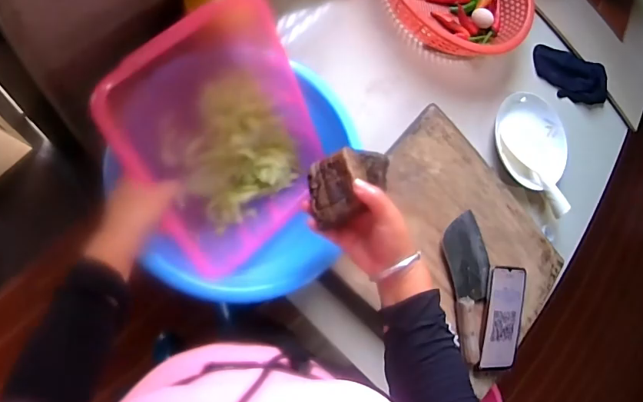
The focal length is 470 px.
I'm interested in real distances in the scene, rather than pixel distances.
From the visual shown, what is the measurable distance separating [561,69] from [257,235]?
725 millimetres

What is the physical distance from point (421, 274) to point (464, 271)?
0.842ft

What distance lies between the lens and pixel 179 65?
51.7 cm

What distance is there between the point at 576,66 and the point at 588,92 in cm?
6.3

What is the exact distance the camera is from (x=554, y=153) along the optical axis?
2.730 feet

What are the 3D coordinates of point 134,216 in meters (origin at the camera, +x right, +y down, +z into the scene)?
(-0.180, 0.018, 0.438)

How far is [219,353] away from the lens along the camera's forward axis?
48.2 centimetres

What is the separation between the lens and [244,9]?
1.602ft

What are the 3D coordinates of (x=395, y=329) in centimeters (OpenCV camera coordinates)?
(7.9, 13.1, 46.4)

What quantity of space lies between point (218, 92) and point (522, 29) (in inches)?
22.86

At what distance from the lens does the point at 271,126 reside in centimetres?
59.5

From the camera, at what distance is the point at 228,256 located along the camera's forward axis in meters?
0.619

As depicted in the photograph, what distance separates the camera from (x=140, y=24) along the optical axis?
0.560m

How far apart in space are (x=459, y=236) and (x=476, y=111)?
0.835ft

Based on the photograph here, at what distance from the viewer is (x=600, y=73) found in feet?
2.982

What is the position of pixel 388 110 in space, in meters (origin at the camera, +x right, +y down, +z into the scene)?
(0.112, -0.142, 0.759)

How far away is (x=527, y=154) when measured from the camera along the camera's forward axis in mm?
816

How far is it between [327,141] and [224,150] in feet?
0.458
